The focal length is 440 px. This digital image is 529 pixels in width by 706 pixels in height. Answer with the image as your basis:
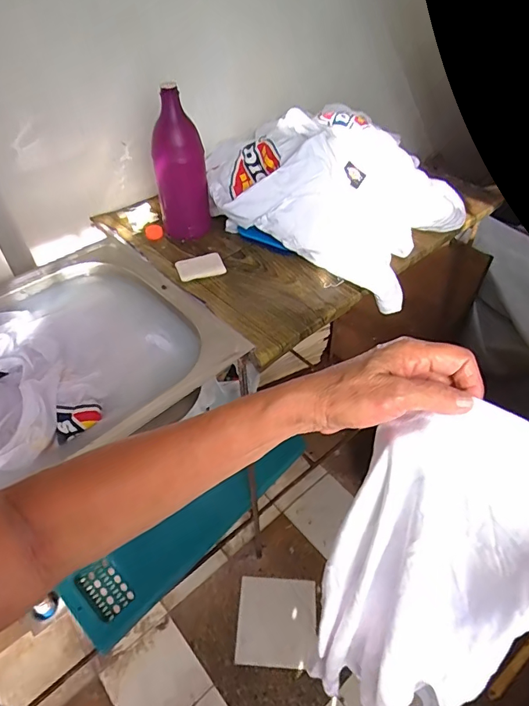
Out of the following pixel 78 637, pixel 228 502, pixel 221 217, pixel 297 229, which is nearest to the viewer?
pixel 297 229

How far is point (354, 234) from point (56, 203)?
547 millimetres

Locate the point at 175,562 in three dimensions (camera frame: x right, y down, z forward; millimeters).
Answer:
(-196, 462, 982)

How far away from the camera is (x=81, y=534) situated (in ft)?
0.97

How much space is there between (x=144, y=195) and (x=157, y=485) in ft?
2.63

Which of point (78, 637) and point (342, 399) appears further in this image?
point (78, 637)

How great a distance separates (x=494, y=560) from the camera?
1.058ft

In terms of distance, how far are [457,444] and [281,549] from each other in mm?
1069

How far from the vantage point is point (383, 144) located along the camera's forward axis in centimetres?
84.8

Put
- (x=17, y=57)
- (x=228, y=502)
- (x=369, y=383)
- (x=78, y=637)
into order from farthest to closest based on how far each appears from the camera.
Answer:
(x=78, y=637), (x=228, y=502), (x=17, y=57), (x=369, y=383)

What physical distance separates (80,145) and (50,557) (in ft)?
2.42

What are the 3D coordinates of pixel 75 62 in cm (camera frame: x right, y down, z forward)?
(-28.3, -43.6, 66.7)

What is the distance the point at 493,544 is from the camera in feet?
1.04

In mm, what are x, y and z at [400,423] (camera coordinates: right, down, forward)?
(101, 52, 329)

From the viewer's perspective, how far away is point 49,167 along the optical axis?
0.76m

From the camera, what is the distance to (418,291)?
3.673 ft

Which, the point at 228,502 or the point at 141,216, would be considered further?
the point at 228,502

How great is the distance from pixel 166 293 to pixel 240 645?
90.3 cm

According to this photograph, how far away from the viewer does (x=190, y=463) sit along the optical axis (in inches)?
11.96

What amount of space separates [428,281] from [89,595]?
1053 millimetres

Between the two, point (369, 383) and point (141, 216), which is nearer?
point (369, 383)

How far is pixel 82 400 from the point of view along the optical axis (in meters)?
0.58

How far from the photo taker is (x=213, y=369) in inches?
24.16
